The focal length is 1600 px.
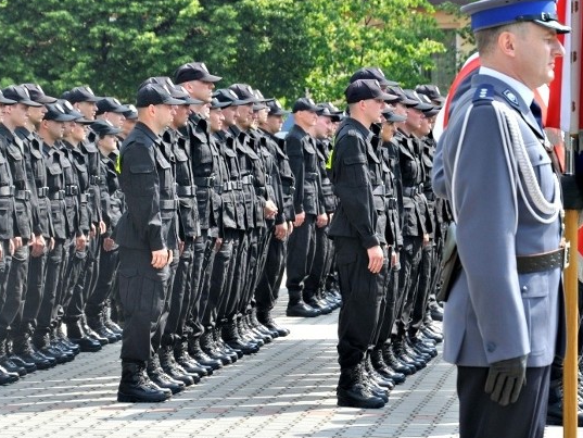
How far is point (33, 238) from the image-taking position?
12.6 m

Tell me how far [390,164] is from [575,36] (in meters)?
4.95

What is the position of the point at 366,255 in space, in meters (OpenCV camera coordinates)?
(0.50, 0.25, 10.78)

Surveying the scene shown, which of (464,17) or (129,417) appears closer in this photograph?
(129,417)

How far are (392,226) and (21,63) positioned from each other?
25872mm

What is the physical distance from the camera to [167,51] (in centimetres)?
3624

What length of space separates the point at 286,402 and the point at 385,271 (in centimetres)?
114

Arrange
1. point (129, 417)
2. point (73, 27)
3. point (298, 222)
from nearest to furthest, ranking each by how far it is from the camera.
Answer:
point (129, 417), point (298, 222), point (73, 27)

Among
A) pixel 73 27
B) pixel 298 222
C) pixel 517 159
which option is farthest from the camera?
pixel 73 27

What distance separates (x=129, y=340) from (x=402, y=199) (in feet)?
8.58

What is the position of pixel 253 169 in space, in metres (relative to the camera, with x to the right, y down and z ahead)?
(-0.33, -0.43, 13.88)

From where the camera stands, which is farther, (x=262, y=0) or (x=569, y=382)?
(x=262, y=0)

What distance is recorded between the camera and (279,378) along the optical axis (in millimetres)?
12021

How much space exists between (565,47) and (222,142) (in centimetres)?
640

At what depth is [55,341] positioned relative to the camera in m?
13.5

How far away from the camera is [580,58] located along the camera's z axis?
22.6 feet

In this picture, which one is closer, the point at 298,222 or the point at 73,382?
the point at 73,382

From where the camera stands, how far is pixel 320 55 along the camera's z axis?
3651cm

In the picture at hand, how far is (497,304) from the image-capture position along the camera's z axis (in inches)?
196

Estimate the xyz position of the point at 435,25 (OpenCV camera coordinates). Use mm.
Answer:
(3413, -4569, 37958)

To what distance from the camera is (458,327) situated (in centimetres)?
519

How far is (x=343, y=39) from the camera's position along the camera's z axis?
119ft

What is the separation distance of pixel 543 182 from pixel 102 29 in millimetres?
31239
